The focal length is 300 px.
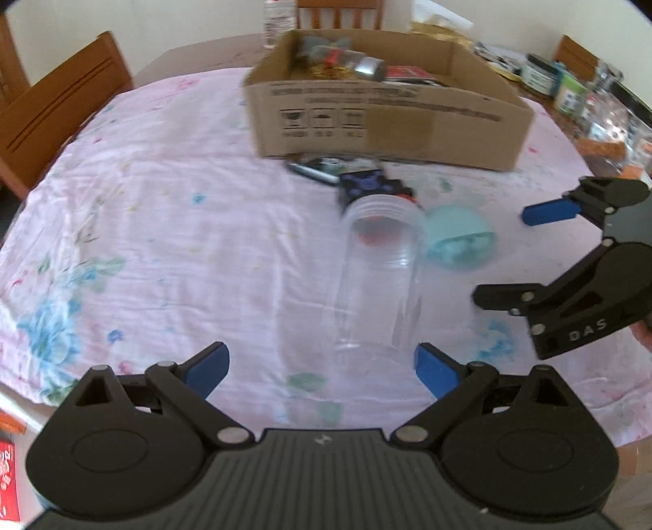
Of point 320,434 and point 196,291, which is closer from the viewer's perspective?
point 320,434

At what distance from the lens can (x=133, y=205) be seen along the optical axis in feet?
0.76

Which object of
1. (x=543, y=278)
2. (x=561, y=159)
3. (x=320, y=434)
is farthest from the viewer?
(x=561, y=159)

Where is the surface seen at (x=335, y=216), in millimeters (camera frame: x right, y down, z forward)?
(10, -42, 222)

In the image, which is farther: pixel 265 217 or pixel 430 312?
pixel 265 217

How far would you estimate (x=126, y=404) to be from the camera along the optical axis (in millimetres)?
64

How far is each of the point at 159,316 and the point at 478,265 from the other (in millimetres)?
224

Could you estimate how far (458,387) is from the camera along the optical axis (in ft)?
0.26

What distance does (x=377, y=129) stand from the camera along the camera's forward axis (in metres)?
0.23

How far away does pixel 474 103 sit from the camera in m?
0.19

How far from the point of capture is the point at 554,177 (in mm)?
260

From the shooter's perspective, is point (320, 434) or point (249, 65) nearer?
point (320, 434)

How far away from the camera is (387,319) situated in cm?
17.9

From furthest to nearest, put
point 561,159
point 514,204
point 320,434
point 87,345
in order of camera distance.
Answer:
point 561,159 > point 514,204 > point 87,345 > point 320,434

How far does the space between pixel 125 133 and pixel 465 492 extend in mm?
446

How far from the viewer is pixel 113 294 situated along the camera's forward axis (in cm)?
18.7

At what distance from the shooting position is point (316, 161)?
241mm

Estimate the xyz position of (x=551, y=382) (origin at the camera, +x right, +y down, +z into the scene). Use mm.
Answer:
(72, 34, 70)

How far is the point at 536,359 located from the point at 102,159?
1.527 ft

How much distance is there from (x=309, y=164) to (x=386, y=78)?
7.71 inches

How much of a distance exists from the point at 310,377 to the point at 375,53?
0.43 metres

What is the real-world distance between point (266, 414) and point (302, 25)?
4.455 feet

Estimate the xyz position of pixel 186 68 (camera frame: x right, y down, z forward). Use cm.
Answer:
(-25.7, -38.9, 43.6)
